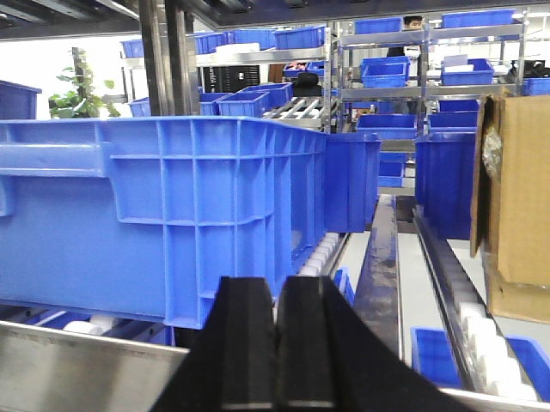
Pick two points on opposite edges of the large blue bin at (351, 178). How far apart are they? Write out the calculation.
Physical span ≈ 17.1 cm
Endpoints: (348, 231), (354, 133)
Span in the image = √((354 - 348)² + (231 - 133)²) = 98 px
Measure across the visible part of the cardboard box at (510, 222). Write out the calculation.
Physical span ≈ 19.8 cm
Endpoints: (510, 97), (510, 316)
Span in the image = 316 - 97 = 219 px
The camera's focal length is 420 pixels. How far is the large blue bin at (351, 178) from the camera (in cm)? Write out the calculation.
Depth = focal length × physical span / span in the image = 420 × 17.1 / 98 = 73.3 cm
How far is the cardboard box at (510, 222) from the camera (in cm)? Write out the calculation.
Depth = focal length × physical span / span in the image = 420 × 19.8 / 219 = 38.0 cm
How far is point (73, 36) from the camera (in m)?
1.14
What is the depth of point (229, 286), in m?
0.11
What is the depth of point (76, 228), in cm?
36.6
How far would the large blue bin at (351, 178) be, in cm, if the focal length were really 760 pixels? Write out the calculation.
Depth = focal length × physical span / span in the image = 760 × 17.1 / 98 = 132.6 cm
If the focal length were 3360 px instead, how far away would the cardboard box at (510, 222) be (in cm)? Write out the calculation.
Depth = focal length × physical span / span in the image = 3360 × 19.8 / 219 = 303.8 cm
